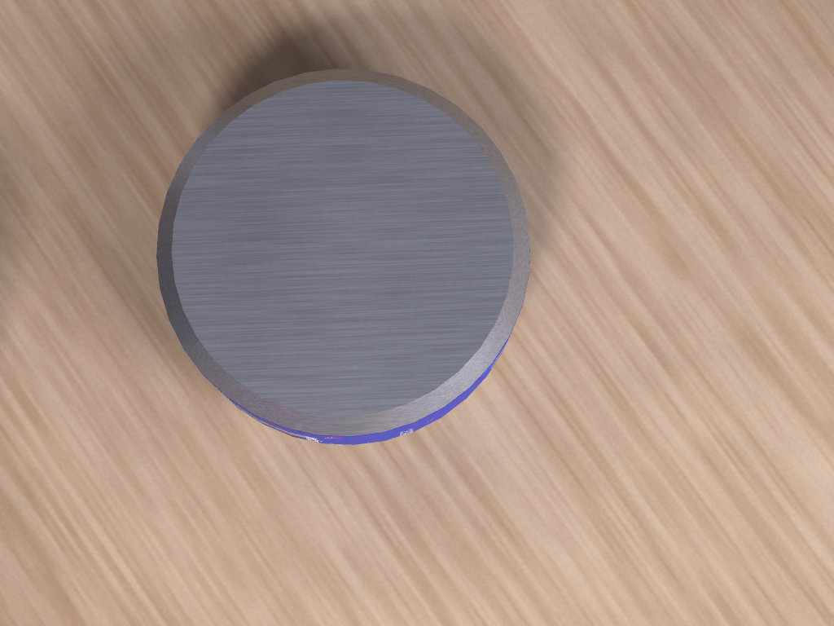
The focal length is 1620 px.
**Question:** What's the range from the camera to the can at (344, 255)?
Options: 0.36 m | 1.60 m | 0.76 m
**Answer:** 0.36 m

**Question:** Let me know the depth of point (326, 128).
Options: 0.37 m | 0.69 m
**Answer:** 0.37 m

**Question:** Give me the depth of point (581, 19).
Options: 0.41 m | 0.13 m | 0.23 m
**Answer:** 0.41 m

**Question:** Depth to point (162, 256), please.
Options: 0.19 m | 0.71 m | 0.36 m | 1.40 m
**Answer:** 0.36 m

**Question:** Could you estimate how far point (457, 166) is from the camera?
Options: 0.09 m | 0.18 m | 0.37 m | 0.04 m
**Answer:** 0.37 m

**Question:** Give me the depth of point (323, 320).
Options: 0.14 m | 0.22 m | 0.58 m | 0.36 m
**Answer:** 0.36 m

